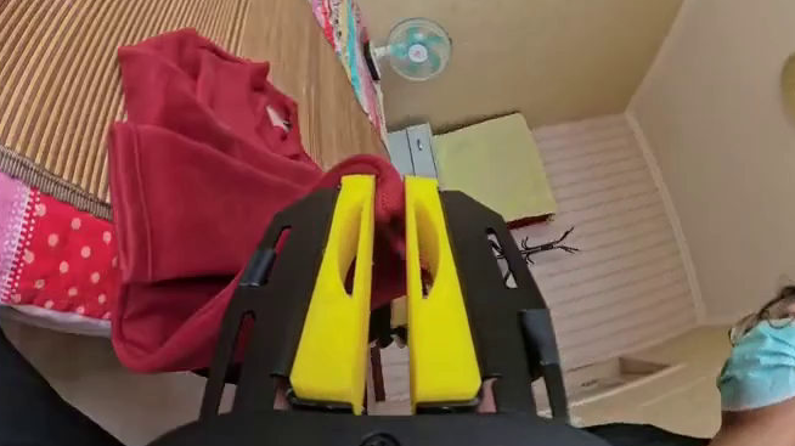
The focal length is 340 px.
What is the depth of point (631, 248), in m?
2.991
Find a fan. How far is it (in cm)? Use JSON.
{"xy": [416, 49], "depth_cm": 207.1}
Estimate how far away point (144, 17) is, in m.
0.313
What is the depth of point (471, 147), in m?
3.299
